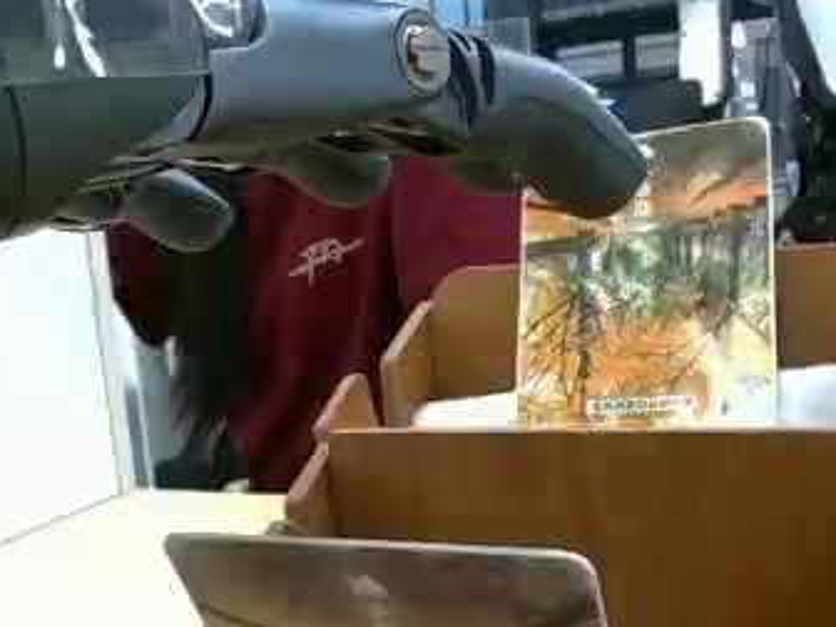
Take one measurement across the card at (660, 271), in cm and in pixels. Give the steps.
True size ≈ 5.0 cm
Edge pixels: (523, 271), (772, 271)
Size in pixels = 772 − 523 = 249 px
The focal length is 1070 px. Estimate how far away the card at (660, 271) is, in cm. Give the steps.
Depth = focal length × true size / size in pixels = 1070 × 5.0 / 249 = 21.5 cm
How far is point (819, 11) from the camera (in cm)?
173.0
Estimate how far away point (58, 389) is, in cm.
60.2
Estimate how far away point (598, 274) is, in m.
0.221
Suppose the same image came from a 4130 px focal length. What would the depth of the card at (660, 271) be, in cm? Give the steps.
Depth = focal length × true size / size in pixels = 4130 × 5.0 / 249 = 82.9 cm
